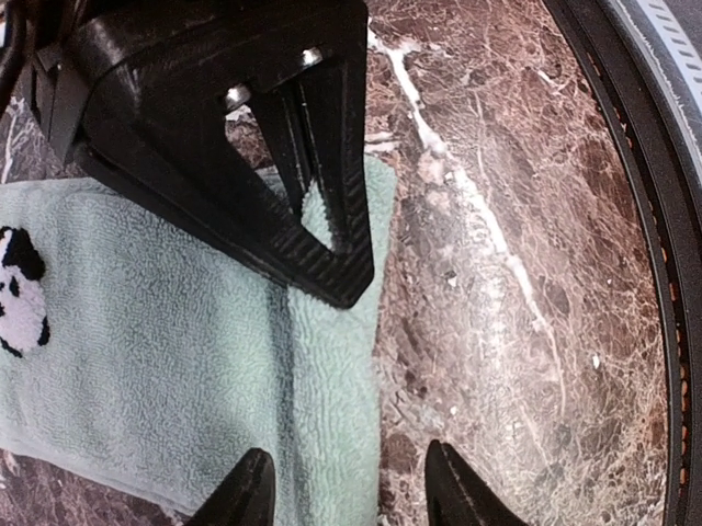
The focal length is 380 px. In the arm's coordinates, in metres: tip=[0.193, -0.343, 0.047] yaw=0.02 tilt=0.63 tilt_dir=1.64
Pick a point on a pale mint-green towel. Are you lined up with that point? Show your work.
Pale mint-green towel: at (181, 362)
Spot straight below the gripper: (351, 455)
Offset right in the picture: about -0.059 m
Offset up in the picture: about 0.025 m
Picture right, in the arm's axes = (cos(yaw), sin(yaw)) = (cos(0.02), sin(0.02)) = (1.000, 0.020)
Picture up, in the arm's axes = (-sin(yaw), cos(yaw)) = (-0.020, 1.000)
Move = offset right * picture right + offset up * picture up = -0.059 * (1.000, 0.020) + 0.025 * (-0.020, 1.000) = (-0.059, 0.024) m
Target = tip + move = (0.193, -0.343) + (-0.059, 0.024) = (0.134, -0.319) m
Length of the move = sqrt((-0.059)^2 + 0.024^2) = 0.064 m
Lined up (within 0.02 m)? 0.064 >= 0.02, so no
